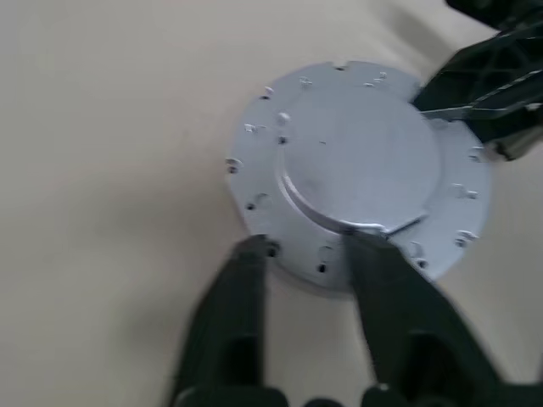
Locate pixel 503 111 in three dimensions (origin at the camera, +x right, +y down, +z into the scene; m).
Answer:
(0.085, -0.034, 0.120)

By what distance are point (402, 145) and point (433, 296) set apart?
63 millimetres

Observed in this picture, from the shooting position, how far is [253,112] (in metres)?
0.127

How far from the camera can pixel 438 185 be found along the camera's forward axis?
116mm

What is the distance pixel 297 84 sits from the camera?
0.135 meters

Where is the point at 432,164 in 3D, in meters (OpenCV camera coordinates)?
(0.055, -0.014, 0.115)

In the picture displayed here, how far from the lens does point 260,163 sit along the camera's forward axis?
0.118 metres

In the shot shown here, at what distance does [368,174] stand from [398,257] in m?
0.039

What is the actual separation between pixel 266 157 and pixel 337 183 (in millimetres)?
26

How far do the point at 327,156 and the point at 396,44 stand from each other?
0.423 ft

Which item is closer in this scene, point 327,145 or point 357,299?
point 357,299

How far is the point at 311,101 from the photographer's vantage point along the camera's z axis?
12.5 centimetres

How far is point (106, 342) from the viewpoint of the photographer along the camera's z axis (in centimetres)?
10.6

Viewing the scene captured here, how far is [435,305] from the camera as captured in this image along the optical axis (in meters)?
0.068

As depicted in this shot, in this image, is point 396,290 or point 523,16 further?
point 523,16

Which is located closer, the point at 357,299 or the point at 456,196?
the point at 357,299

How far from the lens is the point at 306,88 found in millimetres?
133

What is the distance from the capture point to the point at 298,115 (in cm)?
12.2

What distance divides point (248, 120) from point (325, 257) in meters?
0.058

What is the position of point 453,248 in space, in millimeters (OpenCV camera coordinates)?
(61, 15, 111)
